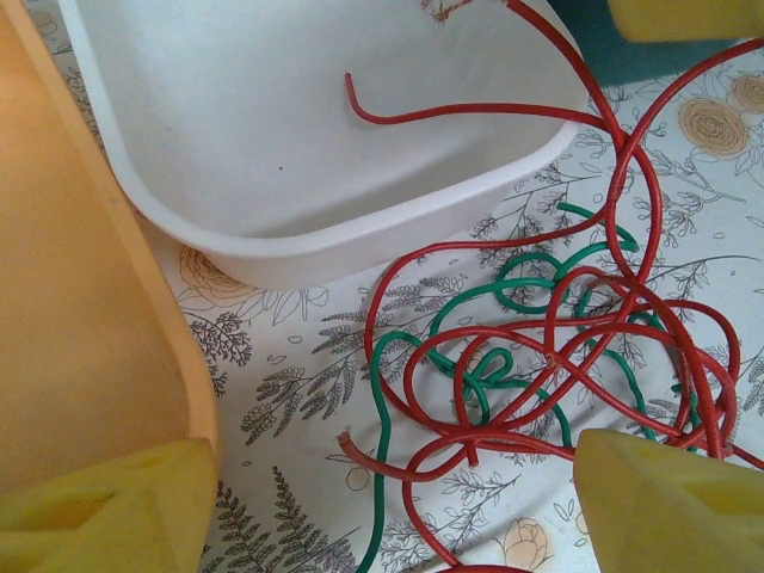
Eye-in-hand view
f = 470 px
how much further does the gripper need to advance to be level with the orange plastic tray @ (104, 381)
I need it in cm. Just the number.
6.8
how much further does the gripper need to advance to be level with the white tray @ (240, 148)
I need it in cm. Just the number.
14.9
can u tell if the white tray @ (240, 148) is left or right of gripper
left
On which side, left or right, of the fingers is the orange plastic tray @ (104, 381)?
left
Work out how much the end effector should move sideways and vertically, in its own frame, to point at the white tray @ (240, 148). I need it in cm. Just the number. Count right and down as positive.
(-6.9, -3.6)
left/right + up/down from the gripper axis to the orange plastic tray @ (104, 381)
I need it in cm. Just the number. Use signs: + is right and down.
(-10.6, 3.4)
